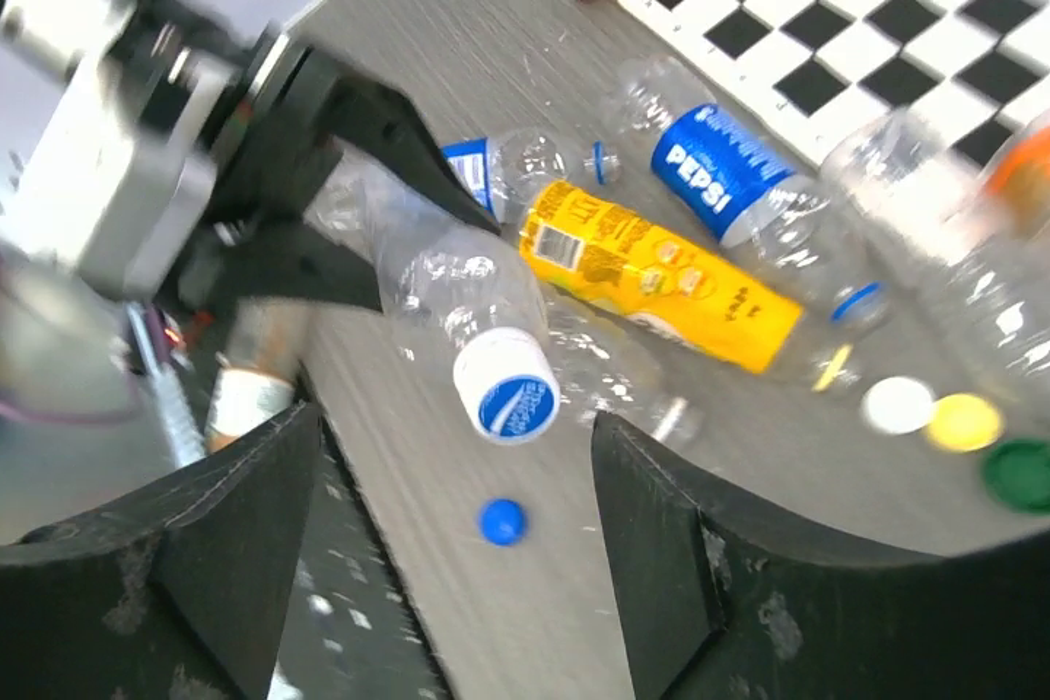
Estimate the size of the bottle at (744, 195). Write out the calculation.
Real size ≈ 22.1 cm
Endpoints: (619, 86), (884, 317)
Size in pixels = √((884 − 619)² + (317 − 86)²) = 352 px
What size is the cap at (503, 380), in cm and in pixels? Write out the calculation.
Real size ≈ 3.9 cm
Endpoints: (482, 332), (531, 440)
Size in pixels = √((531 − 482)² + (440 − 332)²) = 119 px
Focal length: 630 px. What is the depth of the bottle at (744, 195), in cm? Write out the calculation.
Depth = focal length × real size ÷ size in pixels = 630 × 22.1 ÷ 352 = 39.6 cm
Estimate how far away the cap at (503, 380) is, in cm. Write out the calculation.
Depth = focal length × real size ÷ size in pixels = 630 × 3.9 ÷ 119 = 20.6 cm
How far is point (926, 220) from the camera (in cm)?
34.0
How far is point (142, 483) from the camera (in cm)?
54.0
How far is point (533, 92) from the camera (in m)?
0.52
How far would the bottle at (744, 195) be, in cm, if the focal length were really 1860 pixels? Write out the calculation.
Depth = focal length × real size ÷ size in pixels = 1860 × 22.1 ÷ 352 = 116.8 cm
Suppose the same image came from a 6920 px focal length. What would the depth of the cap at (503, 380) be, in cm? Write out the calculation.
Depth = focal length × real size ÷ size in pixels = 6920 × 3.9 ÷ 119 = 226.8 cm
